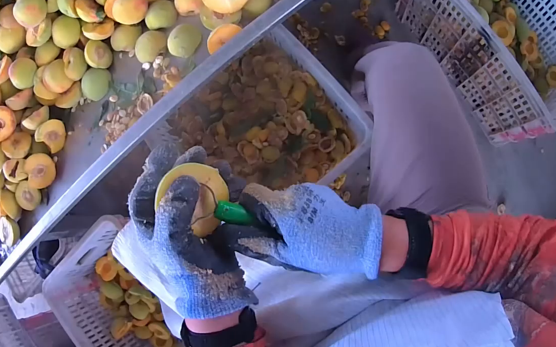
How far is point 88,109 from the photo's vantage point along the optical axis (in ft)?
1.551

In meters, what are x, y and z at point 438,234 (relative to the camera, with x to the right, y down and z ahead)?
(0.135, 0.052, 0.232)

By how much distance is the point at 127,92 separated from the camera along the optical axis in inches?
17.97

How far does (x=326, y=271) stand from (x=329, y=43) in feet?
2.453

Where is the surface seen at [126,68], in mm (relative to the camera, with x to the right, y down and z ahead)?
(-256, -179, 463)

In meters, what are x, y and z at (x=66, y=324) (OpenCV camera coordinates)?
(-0.549, 0.432, 0.627)

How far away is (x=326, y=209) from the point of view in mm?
250

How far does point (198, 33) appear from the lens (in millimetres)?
438

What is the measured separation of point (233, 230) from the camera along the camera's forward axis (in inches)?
9.89

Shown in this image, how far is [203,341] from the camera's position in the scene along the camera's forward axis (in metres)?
0.240

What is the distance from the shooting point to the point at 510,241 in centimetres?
20.6

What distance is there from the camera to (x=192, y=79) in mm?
394

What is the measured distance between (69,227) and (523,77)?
3.454 feet

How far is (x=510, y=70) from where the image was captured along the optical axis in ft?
1.656

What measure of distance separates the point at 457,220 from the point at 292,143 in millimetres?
413
